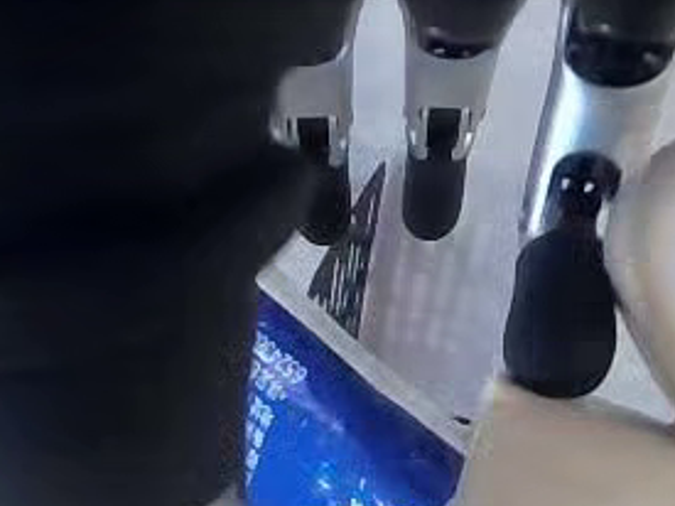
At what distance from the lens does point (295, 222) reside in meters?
0.065

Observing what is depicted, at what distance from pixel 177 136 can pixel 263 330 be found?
0.251ft

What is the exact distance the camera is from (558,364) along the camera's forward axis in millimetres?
110

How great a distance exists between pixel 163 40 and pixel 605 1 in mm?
68

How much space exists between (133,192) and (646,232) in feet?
0.294

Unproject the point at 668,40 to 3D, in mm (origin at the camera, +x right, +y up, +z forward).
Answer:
(46, 29, 113)

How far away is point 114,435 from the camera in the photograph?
0.053 m

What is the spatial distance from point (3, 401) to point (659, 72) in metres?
0.106

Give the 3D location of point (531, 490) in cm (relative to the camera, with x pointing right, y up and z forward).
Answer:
(2.6, -3.1, 9.6)

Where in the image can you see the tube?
(337, 440)

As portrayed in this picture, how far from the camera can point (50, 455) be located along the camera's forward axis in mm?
51

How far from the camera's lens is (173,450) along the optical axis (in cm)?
5.6

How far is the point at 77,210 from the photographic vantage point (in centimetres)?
4.9

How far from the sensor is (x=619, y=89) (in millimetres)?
120

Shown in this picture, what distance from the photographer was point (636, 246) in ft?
0.378
